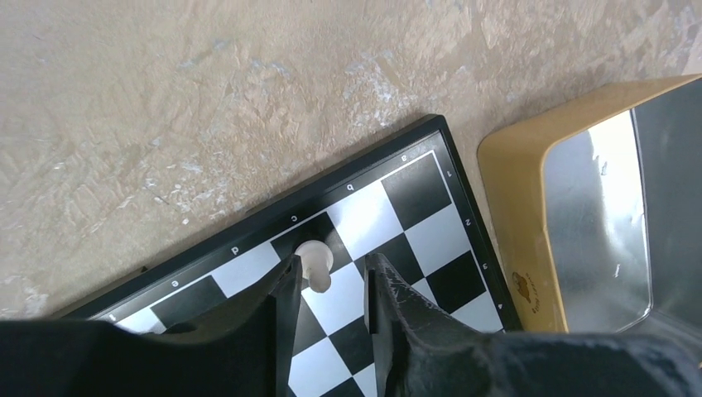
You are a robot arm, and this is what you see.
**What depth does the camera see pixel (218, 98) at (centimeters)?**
16.9 centimeters

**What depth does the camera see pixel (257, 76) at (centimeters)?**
17.2 centimeters

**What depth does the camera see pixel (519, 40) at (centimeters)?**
20.4 centimeters

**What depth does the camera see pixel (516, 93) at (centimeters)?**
21.1 centimeters

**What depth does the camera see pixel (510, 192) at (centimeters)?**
19.1 centimeters

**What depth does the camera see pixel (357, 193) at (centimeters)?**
18.0 centimeters

